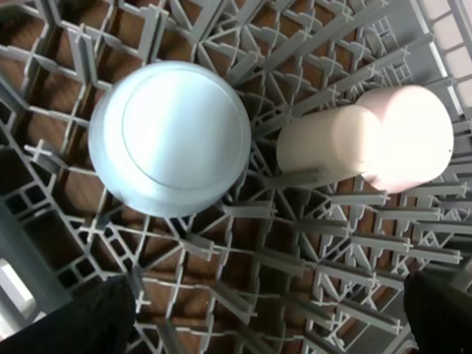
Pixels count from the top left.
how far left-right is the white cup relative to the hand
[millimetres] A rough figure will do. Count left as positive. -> -51
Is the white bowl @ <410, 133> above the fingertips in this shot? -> yes
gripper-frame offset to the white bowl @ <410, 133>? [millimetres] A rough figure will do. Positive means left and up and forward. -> -141, -25, 227
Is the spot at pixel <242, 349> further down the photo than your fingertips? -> yes
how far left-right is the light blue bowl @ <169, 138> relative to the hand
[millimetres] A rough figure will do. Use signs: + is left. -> 61
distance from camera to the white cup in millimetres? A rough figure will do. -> 266
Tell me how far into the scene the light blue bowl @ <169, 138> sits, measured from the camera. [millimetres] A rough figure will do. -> 205
